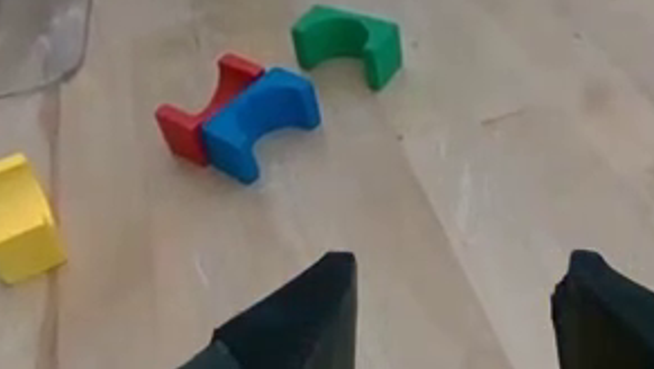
Q: What's the depth to the spot at (37,160), in millimeters? Digits only.
A: 442
Q: What is the distance between the camera and the spot at (88,190), in millimeters? Digits only.
A: 416
Q: Report the depth value at the spot at (392,115). Give it in millimeters. Digits only.
A: 417
Q: So is the spot at (625,219) further from the camera than 200 millimetres, would you say? (yes/no)
A: Yes
Q: In this picture, how far from the camera is the spot at (545,154), in millimeters? Digits only.
A: 377
Q: What's the depth of the spot at (239,120) in this frame, in millimeters? Digits only.
A: 397
